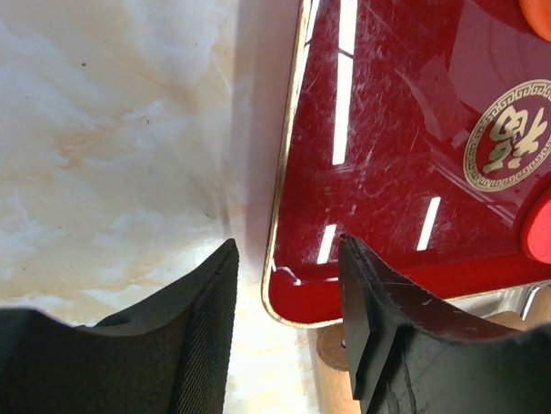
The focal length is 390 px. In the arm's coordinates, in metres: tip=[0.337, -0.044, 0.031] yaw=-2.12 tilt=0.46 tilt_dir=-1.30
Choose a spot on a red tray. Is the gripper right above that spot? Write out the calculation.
Red tray: at (422, 54)
Spot straight below the gripper: (282, 225)
Offset right in the picture ≈ 0.053 m
Offset up in the picture ≈ 0.065 m
Picture right, in the arm's axes = (cos(yaw), sin(yaw)) = (cos(-2.12), sin(-2.12)) = (-0.522, -0.853)
Picture up, in the arm's axes = (-sin(yaw), cos(yaw)) = (0.853, -0.522)
Move = offset right × picture right + offset up × picture up = 0.053 × (-0.522, -0.853) + 0.065 × (0.853, -0.522) = (0.028, -0.079) m
New position = tip + move = (0.337, -0.044) + (0.028, -0.079) = (0.365, -0.123) m
Length of the move = √(0.028² + (-0.079)²) = 0.084 m
Lined up (within 0.02 m)? 0.084 ≥ 0.02, so no
